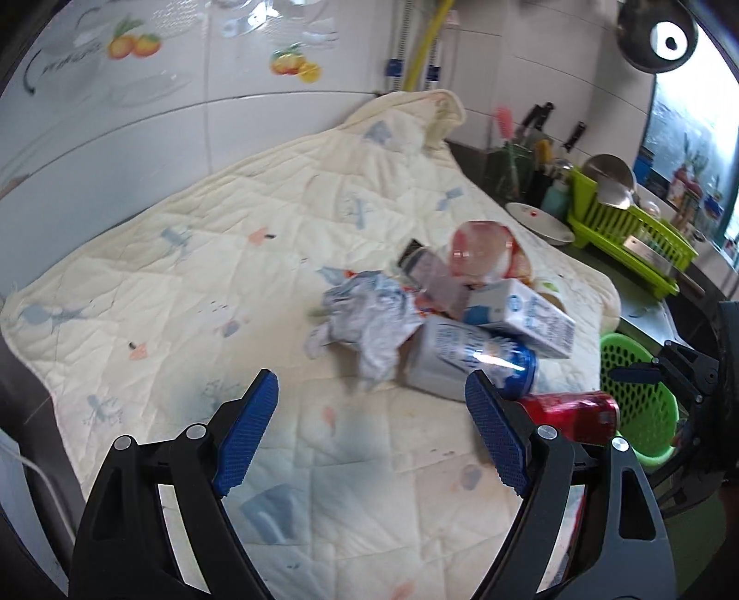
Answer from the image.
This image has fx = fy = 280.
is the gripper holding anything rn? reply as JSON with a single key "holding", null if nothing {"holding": null}
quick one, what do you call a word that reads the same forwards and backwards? It's called a palindrome, like "level".
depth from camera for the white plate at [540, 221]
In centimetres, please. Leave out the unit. 61.5
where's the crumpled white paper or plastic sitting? It's on the cream quilted cloth, next to the silver-and-blue can.
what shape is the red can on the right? a cylinder
